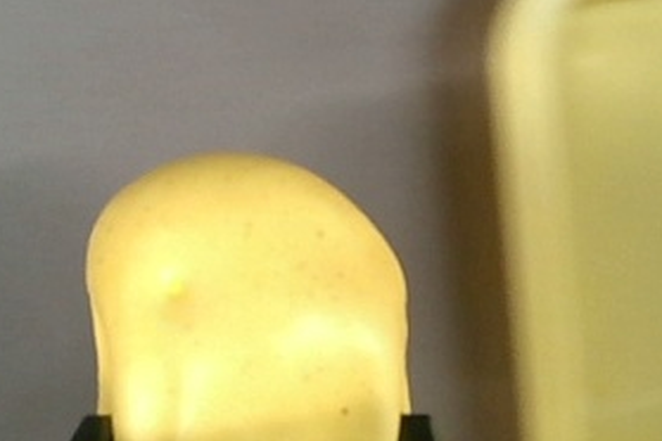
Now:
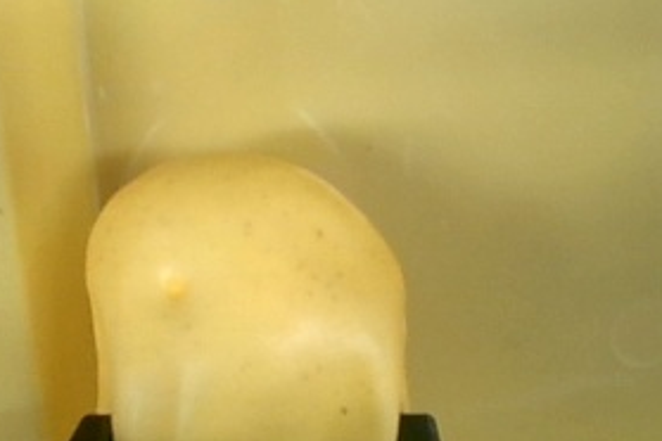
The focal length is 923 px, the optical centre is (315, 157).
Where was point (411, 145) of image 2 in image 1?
out of view
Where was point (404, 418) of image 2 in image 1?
on the gripper
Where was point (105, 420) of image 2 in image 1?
on the gripper
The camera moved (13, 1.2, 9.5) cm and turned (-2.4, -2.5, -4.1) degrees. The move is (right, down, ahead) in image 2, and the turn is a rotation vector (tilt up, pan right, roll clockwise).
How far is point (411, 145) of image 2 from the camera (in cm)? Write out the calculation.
Same point in image 1: out of view, so can't triangulate
Depth by eye ≈ 19.1 cm
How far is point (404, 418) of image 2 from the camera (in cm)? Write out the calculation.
Same point in image 1: it moves with the camera, so can't triangulate
Depth by eye ≈ 15.6 cm
